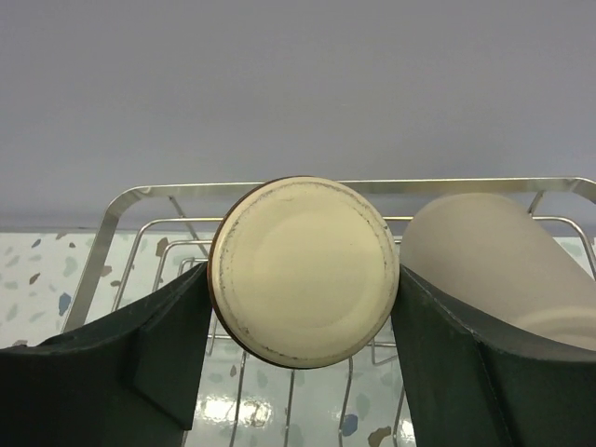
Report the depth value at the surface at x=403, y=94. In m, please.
0.202

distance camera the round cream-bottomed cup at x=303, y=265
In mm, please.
117

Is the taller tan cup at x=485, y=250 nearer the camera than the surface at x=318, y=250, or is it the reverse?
surface at x=318, y=250

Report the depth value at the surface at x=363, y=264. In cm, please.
11.9

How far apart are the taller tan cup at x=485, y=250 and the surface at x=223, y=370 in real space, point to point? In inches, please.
8.7

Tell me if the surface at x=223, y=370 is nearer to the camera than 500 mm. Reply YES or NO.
YES

